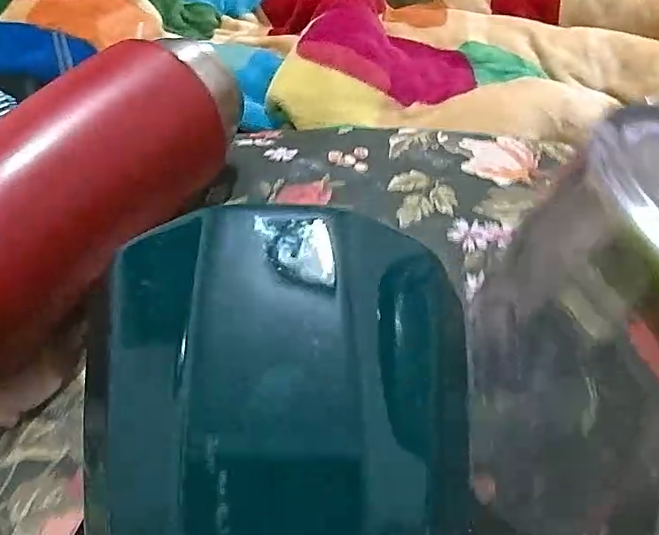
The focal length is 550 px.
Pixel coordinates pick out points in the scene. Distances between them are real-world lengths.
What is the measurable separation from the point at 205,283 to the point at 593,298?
6.2 cm

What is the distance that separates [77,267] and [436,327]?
0.095 m

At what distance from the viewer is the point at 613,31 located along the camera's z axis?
49.6 centimetres

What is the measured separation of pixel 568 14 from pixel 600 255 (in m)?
0.605

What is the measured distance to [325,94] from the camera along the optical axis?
38.1 centimetres

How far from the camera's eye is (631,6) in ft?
1.687

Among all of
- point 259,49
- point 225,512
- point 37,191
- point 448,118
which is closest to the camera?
point 225,512

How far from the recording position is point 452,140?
21.2 centimetres

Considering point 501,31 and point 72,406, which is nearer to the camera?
point 72,406

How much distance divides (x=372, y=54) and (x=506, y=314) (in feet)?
1.130

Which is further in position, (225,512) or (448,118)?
(448,118)

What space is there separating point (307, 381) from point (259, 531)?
0.022 m

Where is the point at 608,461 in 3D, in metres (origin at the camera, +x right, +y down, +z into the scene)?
(0.055, 0.035, 0.091)

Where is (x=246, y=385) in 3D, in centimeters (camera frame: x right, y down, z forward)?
(-1.1, 1.6, 7.3)

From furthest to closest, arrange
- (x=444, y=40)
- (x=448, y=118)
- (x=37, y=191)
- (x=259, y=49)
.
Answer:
1. (x=444, y=40)
2. (x=259, y=49)
3. (x=448, y=118)
4. (x=37, y=191)

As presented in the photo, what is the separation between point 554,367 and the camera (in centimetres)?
9.3

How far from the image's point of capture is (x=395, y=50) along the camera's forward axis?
441 mm

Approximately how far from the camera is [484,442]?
116 millimetres

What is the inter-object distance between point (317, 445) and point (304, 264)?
26 mm

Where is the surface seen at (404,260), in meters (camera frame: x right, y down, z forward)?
(0.012, -0.001, 0.087)

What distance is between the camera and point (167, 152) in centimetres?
14.8

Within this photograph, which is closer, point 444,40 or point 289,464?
point 289,464

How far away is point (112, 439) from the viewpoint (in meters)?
0.073
